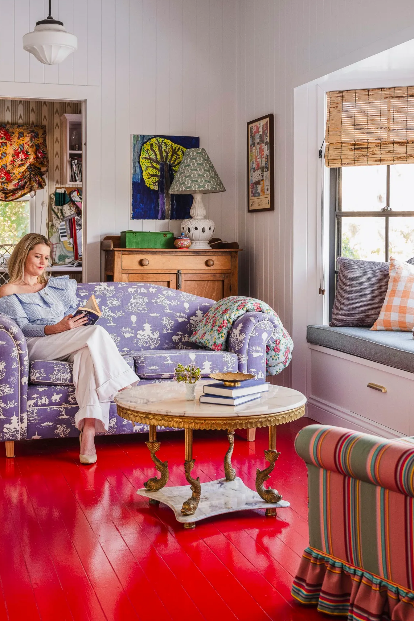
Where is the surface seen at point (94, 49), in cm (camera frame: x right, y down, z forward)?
(-84, -196, 557)

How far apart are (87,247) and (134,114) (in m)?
1.08

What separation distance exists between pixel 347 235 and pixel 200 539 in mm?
2735

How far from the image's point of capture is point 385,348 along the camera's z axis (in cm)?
400

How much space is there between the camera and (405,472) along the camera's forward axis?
1989 mm

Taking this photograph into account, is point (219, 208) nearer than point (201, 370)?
No

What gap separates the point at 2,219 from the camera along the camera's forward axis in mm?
7895

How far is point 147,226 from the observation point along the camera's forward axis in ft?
19.0

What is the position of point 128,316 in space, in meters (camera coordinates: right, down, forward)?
(-0.50, 0.04, 4.75)

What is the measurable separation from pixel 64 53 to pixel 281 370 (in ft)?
7.79

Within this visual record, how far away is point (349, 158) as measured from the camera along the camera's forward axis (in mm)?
4856

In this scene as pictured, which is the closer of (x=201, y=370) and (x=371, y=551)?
(x=371, y=551)

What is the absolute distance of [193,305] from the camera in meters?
4.89

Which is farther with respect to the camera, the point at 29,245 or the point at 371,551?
the point at 29,245

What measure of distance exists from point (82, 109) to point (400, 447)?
4.35m

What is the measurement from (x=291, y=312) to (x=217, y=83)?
6.78ft

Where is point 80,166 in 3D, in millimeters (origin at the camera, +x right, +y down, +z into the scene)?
(-1323, -1504, 7771)

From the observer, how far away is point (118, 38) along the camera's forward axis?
5625mm

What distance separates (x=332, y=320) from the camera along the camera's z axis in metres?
4.83

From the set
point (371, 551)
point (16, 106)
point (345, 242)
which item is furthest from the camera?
point (16, 106)

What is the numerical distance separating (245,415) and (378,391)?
150 cm

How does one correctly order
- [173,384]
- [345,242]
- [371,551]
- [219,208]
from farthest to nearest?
[219,208] > [345,242] > [173,384] > [371,551]

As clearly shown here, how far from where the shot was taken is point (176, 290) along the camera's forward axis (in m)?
4.98
